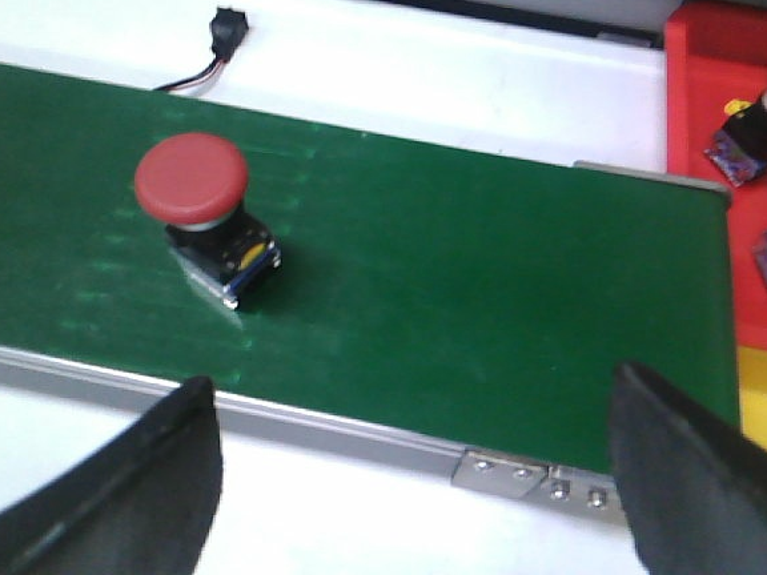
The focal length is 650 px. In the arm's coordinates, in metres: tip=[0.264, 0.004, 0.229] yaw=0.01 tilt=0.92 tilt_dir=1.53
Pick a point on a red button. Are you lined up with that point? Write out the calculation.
Red button: pixel (191, 181)
Spot straight below the gripper: (400, 563)
Offset right in the image ~ -0.074 m
Offset up in the image ~ 0.104 m
Image right, in the arm's axes = (cos(yaw), sin(yaw)) = (cos(0.01), sin(0.01)) = (1.000, 0.010)
Image up, in the arm's axes = (-sin(yaw), cos(yaw)) = (-0.010, 1.000)
Move = offset right * image right + offset up * image up = -0.074 * (1.000, 0.010) + 0.104 * (-0.010, 1.000) = (-0.075, 0.103) m
Goal = tip + move = (0.264, 0.004) + (-0.075, 0.103) = (0.189, 0.107) m
Length of the move = sqrt((-0.075)**2 + 0.103**2) = 0.127 m
Lined up (within 0.02 m)? 0.127 >= 0.02, so no
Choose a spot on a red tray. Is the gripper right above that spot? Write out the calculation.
Red tray: pixel (723, 45)
Spot straight below the gripper: (400, 563)
Offset right in the image ~ 0.224 m
Offset up in the image ~ 0.315 m
Image right, in the arm's axes = (cos(yaw), sin(yaw)) = (cos(0.01), sin(0.01)) = (1.000, 0.010)
Image up, in the arm's axes = (-sin(yaw), cos(yaw)) = (-0.010, 1.000)
Move = offset right * image right + offset up * image up = 0.224 * (1.000, 0.010) + 0.315 * (-0.010, 1.000) = (0.221, 0.317) m
Goal = tip + move = (0.264, 0.004) + (0.221, 0.317) = (0.485, 0.321) m
Length of the move = sqrt(0.221**2 + 0.317**2) = 0.386 m
Lined up (within 0.02 m)? 0.386 >= 0.02, so no
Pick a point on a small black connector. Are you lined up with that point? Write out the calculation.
Small black connector: pixel (229, 25)
Spot straight below the gripper: (400, 563)
Offset right in the image ~ -0.113 m
Offset up in the image ~ 0.326 m
Image right, in the arm's axes = (cos(yaw), sin(yaw)) = (cos(0.01), sin(0.01)) = (1.000, 0.010)
Image up, in the arm's axes = (-sin(yaw), cos(yaw)) = (-0.010, 1.000)
Move = offset right * image right + offset up * image up = -0.113 * (1.000, 0.010) + 0.326 * (-0.010, 1.000) = (-0.116, 0.325) m
Goal = tip + move = (0.264, 0.004) + (-0.116, 0.325) = (0.148, 0.329) m
Length of the move = sqrt((-0.116)**2 + 0.325**2) = 0.345 m
Lined up (within 0.02 m)? 0.345 >= 0.02, so no
